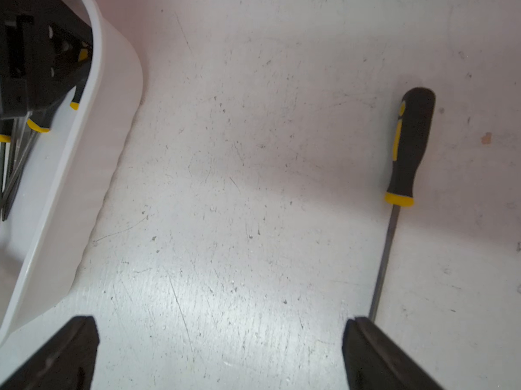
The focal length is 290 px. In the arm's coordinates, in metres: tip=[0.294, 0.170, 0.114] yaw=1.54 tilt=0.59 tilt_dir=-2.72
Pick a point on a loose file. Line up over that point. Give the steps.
Loose file: at (408, 144)
Spot straight below the gripper: (273, 260)
Error right in the image ≈ 0.078 m
Error up in the image ≈ 0.068 m
Image right, in the arm's axes = (cos(yaw), sin(yaw)) = (cos(1.54), sin(1.54)) = (0.031, 1.000)
Image up, in the arm's axes = (-sin(yaw), cos(yaw)) = (-1.000, 0.031)
Move = error right × image right + error up × image up = 0.078 × (0.031, 1.000) + 0.068 × (-1.000, 0.031) = (-0.066, 0.080) m
New position = tip + move = (0.294, 0.170) + (-0.066, 0.080) = (0.228, 0.250) m
Length of the move = √((-0.066)² + 0.080²) = 0.104 m
Lined up to begin with (within 0.02 m)? 0.104 ≥ 0.02, so no
